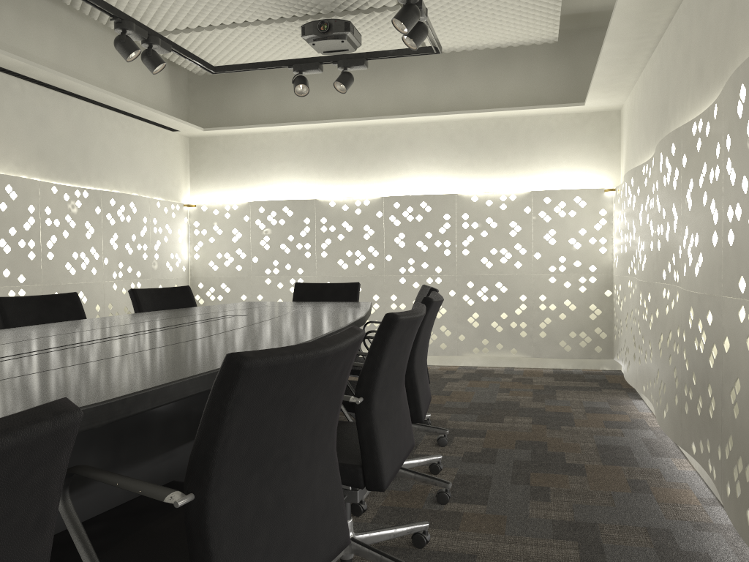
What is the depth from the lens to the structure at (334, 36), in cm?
418.4
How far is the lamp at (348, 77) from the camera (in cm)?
383.9
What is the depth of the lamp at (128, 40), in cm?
320.7
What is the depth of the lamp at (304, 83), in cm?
389.8
